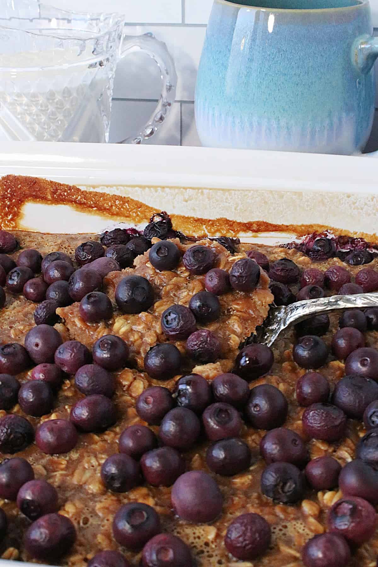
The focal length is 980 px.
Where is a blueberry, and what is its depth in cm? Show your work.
Position in the image: (197, 497)
Edges: (179, 476), (214, 519)
Size in pixels = sqrt((214 - 179)^2 + (519 - 476)^2) = 55 px
Actual size: about 1.8 cm
Depth = focal length * actual size / size in pixels = 980 * 1.8 / 55 = 32.1 cm
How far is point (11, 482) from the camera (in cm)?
31.9
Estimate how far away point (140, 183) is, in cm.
45.4
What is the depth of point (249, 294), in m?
0.380
